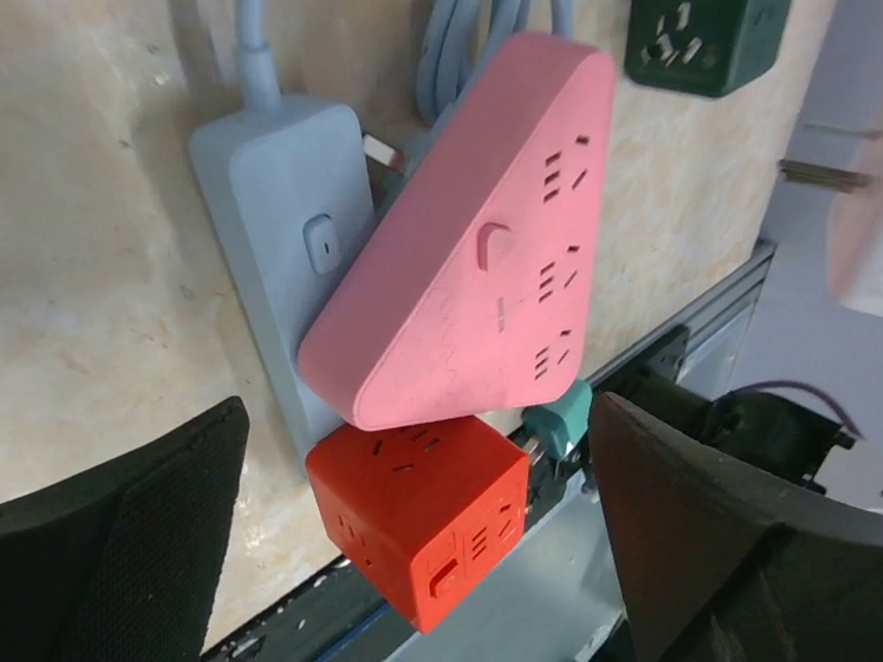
Input: How far is it from the fingertips to the pink power strip at (449, 326)? (Unit: cm)
Output: approximately 4.4 centimetres
